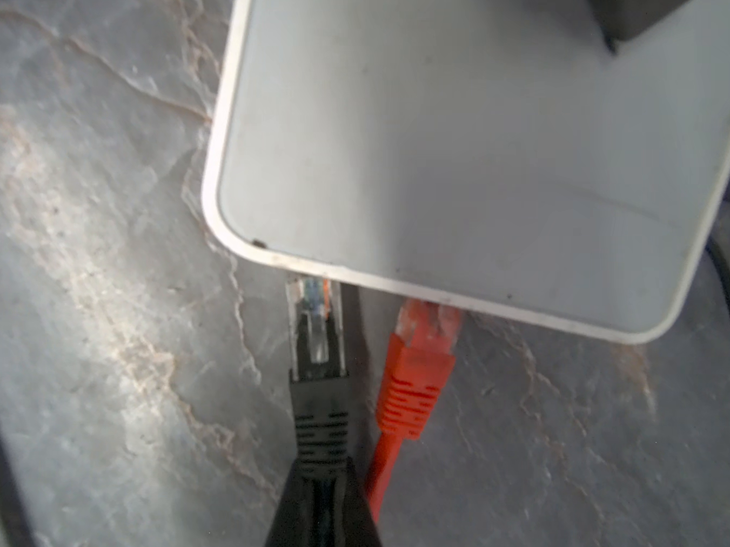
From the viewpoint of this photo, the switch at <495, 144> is 8 cm away.
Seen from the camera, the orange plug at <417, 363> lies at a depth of 9 cm.
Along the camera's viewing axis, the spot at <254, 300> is 9 cm out.
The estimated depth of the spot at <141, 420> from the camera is 8 cm.
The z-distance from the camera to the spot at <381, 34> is 7 cm.
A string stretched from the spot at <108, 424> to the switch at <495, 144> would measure 11 cm.
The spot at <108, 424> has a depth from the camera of 8 cm.
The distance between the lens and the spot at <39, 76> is 7 cm.
